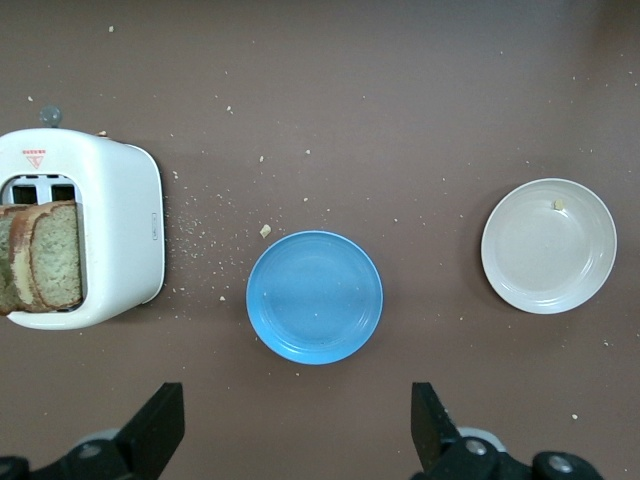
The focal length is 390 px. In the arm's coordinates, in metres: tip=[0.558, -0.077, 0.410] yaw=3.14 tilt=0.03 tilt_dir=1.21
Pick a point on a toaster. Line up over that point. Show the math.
Toaster: pixel (47, 164)
Spot straight below the gripper: (319, 254)
Offset right in the picture ≈ -0.284 m
Offset up in the picture ≈ 0.124 m
Picture right, in the arm's axes = (cos(yaw), sin(yaw)) = (cos(3.14), sin(3.14)) = (-1.000, 0.002)
Picture up, in the arm's axes = (-sin(yaw), cos(yaw)) = (-0.002, -1.000)
Move = offset right * picture right + offset up * picture up = -0.284 * (-1.000, 0.002) + 0.124 * (-0.002, -1.000) = (0.284, -0.125) m
New position = tip + move = (0.558, -0.077) + (0.284, -0.125) = (0.842, -0.202) m
Distance to move = sqrt(0.284^2 + (-0.125)^2) = 0.310 m
Lined up before moving (within 0.02 m)? 0.310 >= 0.02, so no
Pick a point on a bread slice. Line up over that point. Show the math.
Bread slice: pixel (43, 237)
Spot straight below the gripper: (319, 254)
Offset right in the picture ≈ -0.259 m
Offset up in the picture ≈ 0.051 m
Picture right, in the arm's axes = (cos(yaw), sin(yaw)) = (cos(3.14), sin(3.14)) = (-1.000, 0.002)
Picture up, in the arm's axes = (-sin(yaw), cos(yaw)) = (-0.002, -1.000)
Move = offset right * picture right + offset up * picture up = -0.259 * (-1.000, 0.002) + 0.051 * (-0.002, -1.000) = (0.259, -0.052) m
New position = tip + move = (0.558, -0.077) + (0.259, -0.052) = (0.817, -0.129) m
Distance to move = sqrt(0.259^2 + (-0.052)^2) = 0.264 m
Lined up before moving (within 0.02 m)? 0.264 >= 0.02, so no
